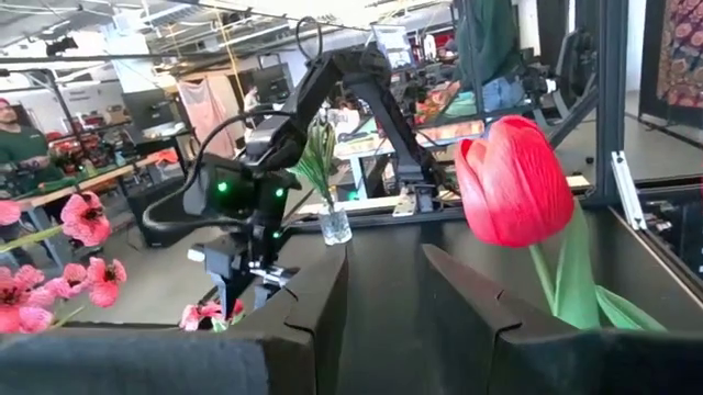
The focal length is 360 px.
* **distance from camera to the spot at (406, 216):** 0.84 m.
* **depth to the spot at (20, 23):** 4.01 m.
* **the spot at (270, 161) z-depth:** 0.47 m.
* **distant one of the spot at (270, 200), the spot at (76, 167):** The spot at (76, 167).
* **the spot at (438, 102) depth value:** 2.00 m.
